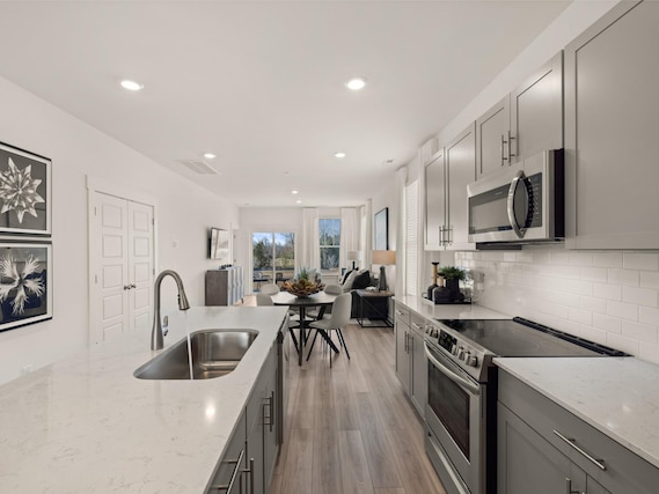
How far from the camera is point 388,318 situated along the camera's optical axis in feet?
21.2

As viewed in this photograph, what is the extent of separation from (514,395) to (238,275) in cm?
764

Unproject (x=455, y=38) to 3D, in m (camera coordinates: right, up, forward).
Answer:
(0.73, 1.21, 2.06)

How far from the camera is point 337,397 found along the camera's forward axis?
3.30 meters

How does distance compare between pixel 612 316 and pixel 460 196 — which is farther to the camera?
pixel 460 196

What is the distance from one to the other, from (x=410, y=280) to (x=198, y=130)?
127 inches

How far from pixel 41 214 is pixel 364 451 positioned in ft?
10.2

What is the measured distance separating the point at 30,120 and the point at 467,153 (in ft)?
11.0

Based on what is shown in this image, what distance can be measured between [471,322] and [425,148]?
2.36m

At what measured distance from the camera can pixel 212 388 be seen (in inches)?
47.1

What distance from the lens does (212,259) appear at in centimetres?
768

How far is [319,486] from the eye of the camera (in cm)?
207

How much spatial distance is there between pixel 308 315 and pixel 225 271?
265 cm

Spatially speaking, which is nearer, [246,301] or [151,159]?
[151,159]

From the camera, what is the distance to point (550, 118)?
5.15 ft

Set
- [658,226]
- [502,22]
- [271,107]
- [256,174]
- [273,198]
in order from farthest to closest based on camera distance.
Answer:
[273,198] > [256,174] > [271,107] > [502,22] > [658,226]

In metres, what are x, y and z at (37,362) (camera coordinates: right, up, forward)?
(-2.39, -0.95, 2.80)

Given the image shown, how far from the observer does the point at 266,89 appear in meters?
2.66

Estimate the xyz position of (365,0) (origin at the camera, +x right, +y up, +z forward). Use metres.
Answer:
(0.17, 1.20, 1.72)

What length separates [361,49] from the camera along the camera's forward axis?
213cm

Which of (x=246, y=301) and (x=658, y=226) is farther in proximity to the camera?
(x=246, y=301)

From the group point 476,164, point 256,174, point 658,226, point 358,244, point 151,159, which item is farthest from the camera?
point 358,244

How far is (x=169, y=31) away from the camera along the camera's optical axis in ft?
6.37
